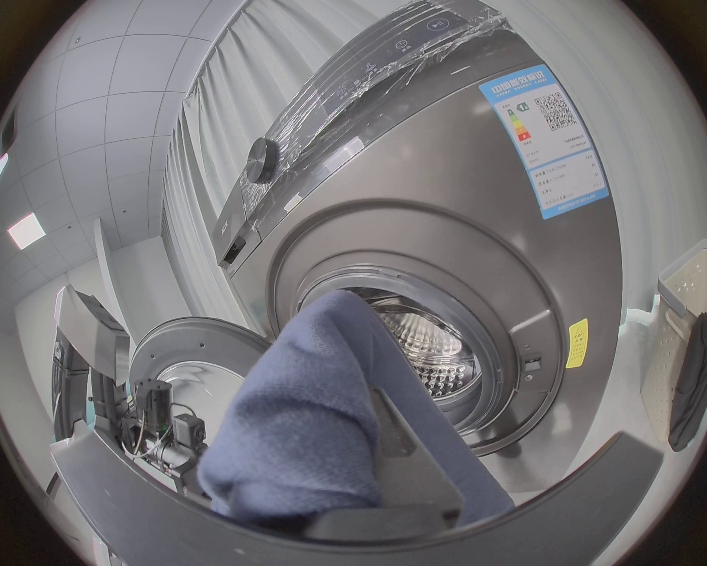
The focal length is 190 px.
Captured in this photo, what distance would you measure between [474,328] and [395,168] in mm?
162

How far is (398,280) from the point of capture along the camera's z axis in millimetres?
187

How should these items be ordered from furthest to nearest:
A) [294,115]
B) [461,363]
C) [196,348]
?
1. [461,363]
2. [196,348]
3. [294,115]

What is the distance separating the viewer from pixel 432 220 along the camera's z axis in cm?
15.0

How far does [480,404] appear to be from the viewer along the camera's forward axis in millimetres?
186

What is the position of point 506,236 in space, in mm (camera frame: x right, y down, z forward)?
(117, -36, 120)

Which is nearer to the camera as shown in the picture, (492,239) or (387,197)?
(492,239)

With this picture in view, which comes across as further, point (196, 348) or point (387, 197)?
point (196, 348)

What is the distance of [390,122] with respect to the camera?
0.127m

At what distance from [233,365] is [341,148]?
39.3 centimetres

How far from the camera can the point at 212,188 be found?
1117 mm

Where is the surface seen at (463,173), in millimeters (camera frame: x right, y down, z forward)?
(82, -82, 119)

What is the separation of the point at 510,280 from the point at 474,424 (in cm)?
21.3

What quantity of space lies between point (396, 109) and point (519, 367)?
0.269 meters

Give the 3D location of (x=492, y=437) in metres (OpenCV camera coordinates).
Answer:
(0.203, 0.227, 0.191)

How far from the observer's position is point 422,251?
0.169m

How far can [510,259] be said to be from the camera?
0.415ft

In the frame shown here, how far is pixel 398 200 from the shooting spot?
0.155m

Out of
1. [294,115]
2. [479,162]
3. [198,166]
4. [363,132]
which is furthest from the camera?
[198,166]

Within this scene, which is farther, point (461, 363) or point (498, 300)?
point (461, 363)

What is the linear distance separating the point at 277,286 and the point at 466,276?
28.0 cm

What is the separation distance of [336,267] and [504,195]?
0.184 m

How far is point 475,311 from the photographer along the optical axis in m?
0.161
